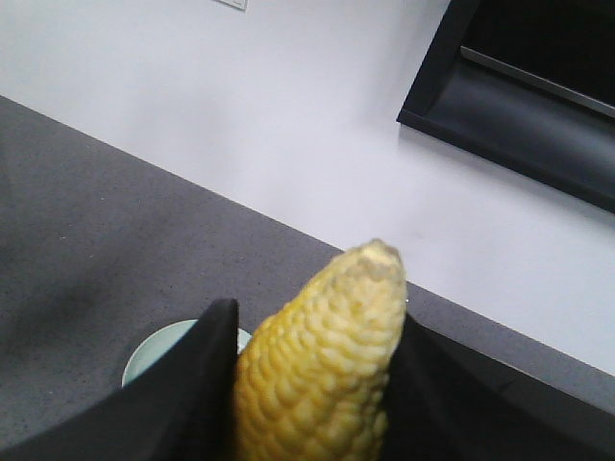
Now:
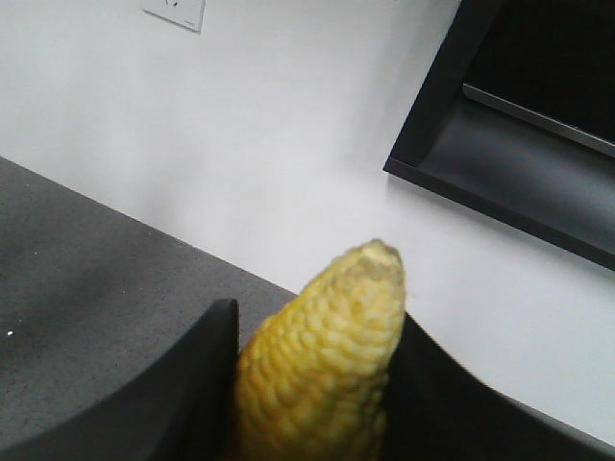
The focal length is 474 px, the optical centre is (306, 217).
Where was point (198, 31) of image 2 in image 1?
[243, 9]
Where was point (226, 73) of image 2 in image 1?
[265, 45]
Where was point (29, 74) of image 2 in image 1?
[93, 49]
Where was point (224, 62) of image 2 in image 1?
[263, 36]
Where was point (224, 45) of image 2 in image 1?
[264, 21]
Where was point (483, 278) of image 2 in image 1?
[478, 217]
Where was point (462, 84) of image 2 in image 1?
[460, 47]
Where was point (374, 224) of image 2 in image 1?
[387, 173]
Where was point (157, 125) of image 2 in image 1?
[203, 91]
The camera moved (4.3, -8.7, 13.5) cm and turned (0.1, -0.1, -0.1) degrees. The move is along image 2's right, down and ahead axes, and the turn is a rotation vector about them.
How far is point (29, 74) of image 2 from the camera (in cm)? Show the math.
In image 1: (93, 49)
Lens distortion: small
Without the rotation = (93, 49) rotated by (-0.1, 0.1, 0.1) degrees = (94, 50)
Disparity in x = 94 - 29 = 65 px
Pixels from centre = 94 - 306 = -212 px
Depth = (focal length * move right - pixels from centre * move ahead) / disparity = (474 * 4.3 - (-212) * 13.5) / 65 = (2038.2 - (-2862)) / 65 = 4900.2 / 65 = 75.4 cm
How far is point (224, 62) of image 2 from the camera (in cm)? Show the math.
In image 1: (263, 36)
Lens distortion: small
Without the rotation = (263, 36) rotated by (-0.1, 0.1, 0.1) degrees = (264, 37)
Disparity in x = 264 - 224 = 40 px
Pixels from centre = 264 - 306 = -42 px
Depth = (focal length * move right - pixels from centre * move ahead) / disparity = (474 * 4.3 - (-42) * 13.5) / 40 = (2038.2 - (-567)) / 40 = 2605.2 / 40 = 65.1 cm
